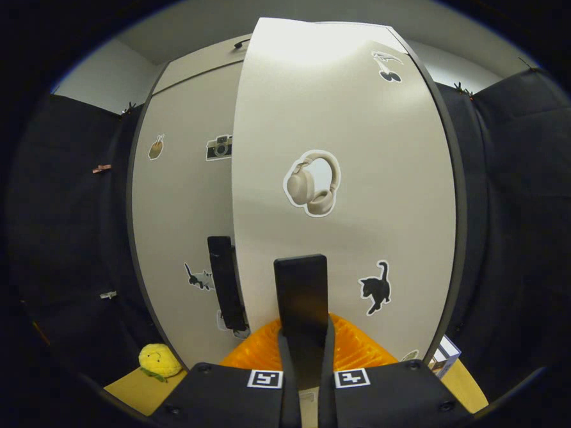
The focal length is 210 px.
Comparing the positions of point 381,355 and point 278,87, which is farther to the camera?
point 278,87

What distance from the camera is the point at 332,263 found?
0.457 feet

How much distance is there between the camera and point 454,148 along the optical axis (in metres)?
0.140

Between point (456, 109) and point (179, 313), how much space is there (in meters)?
1.185

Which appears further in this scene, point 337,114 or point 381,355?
point 337,114

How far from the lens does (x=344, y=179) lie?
0.141 m

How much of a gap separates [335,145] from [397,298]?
0.496 feet

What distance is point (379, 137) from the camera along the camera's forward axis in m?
0.143

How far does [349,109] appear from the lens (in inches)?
5.59

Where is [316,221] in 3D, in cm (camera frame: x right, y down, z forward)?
(2.1, 0.6, 13.8)

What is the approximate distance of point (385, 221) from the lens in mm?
142

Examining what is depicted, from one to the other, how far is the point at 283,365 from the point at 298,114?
0.179m

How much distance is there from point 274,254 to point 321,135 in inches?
4.03

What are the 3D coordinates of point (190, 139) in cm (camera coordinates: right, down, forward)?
(-12.0, -10.5, 22.2)

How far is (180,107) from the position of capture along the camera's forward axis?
0.752 feet

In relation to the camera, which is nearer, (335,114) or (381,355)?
(381,355)

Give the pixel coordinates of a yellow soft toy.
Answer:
(158, 361)

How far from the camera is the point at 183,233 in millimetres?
223
